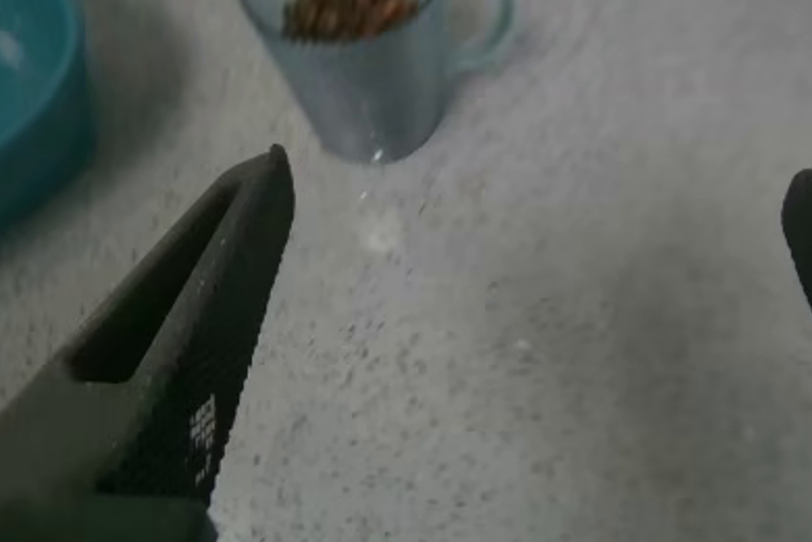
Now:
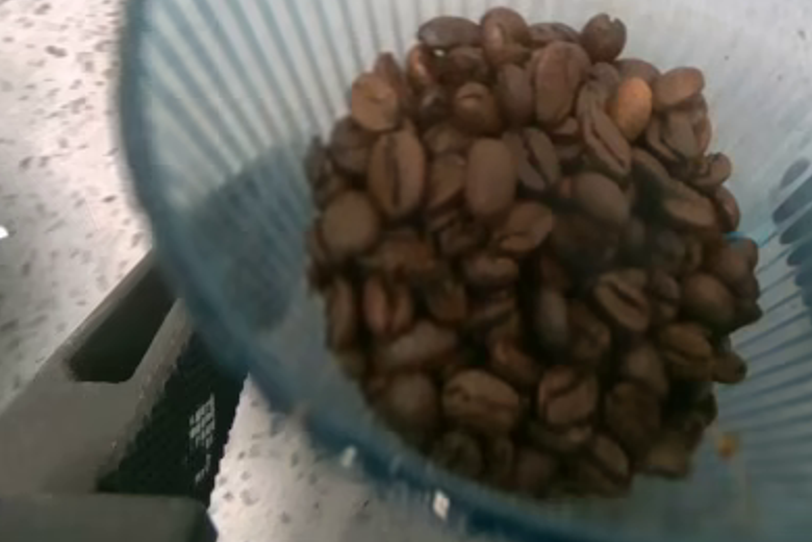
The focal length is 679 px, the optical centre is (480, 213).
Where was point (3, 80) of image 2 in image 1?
out of view
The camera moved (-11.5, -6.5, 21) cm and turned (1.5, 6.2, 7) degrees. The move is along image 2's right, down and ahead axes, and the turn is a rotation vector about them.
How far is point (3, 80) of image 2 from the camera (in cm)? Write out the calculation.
In image 1: out of view, so can't triangulate
Estimated depth ≈ 17.5 cm
